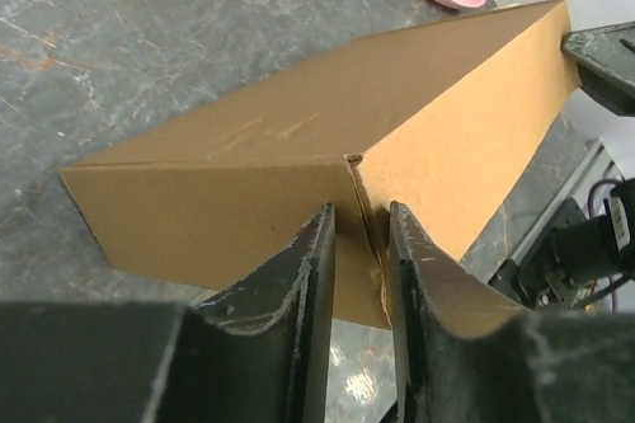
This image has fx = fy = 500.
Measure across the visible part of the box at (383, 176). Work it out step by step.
True size ≈ 25.6 cm
Endpoints: (153, 277), (567, 97)
Apparent size = sqrt((567 - 153)^2 + (277 - 97)^2) = 451 px
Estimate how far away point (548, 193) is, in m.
0.608
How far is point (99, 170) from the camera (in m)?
0.229
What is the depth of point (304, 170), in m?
0.150
